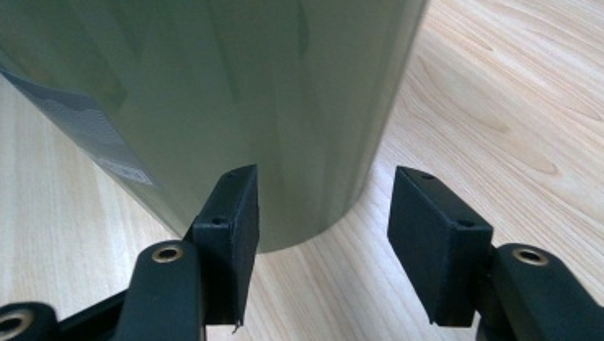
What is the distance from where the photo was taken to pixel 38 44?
0.289 feet

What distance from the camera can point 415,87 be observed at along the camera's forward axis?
0.28m

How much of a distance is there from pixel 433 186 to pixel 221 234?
0.175 feet

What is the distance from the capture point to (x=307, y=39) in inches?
3.87

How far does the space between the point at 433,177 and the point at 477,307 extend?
34 millimetres

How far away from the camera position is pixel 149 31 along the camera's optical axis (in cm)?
8.5

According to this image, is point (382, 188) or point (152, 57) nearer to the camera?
point (152, 57)

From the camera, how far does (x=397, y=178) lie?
4.04 inches

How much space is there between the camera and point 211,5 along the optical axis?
0.272 ft

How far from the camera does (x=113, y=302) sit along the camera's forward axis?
0.212 feet

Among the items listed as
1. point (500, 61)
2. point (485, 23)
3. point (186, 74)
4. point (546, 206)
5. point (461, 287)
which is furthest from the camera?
point (485, 23)

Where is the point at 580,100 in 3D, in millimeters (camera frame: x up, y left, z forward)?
(52, -205, 269)

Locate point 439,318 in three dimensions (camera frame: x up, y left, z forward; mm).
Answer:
(-33, -31, 79)

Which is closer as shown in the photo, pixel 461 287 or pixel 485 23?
pixel 461 287

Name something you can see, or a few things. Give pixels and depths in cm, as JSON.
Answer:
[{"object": "wall", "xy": [214, 90], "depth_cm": 10.3}]

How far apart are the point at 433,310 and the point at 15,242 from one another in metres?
0.25

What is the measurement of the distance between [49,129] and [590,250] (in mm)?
377

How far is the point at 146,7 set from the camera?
8.0cm
